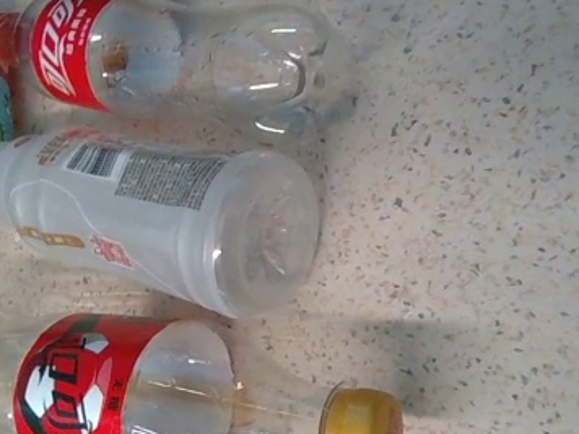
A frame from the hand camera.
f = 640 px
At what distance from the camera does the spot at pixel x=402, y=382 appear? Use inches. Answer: I'd say 10.0 in.
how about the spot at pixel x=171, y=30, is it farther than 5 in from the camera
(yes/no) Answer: yes
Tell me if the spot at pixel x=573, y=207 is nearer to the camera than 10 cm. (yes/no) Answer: no
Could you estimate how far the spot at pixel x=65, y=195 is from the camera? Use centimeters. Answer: I'd estimate 27.7 cm.
